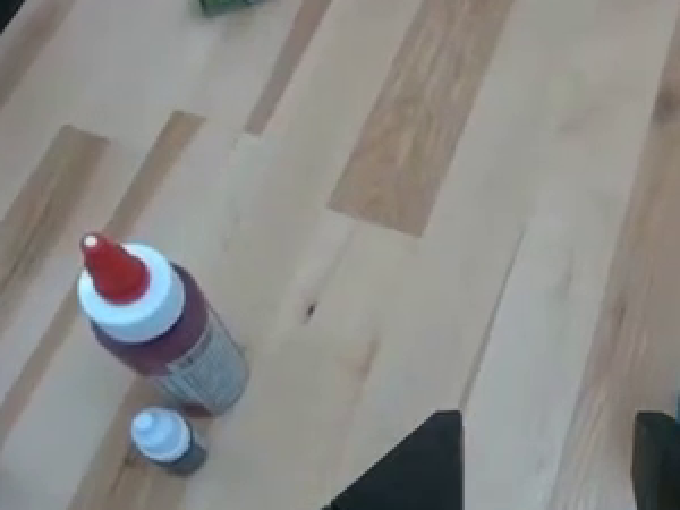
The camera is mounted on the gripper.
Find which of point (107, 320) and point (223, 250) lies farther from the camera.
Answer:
Point (223, 250).
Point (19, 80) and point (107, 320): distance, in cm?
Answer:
21.2 centimeters.
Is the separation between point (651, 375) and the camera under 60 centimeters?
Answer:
Yes.
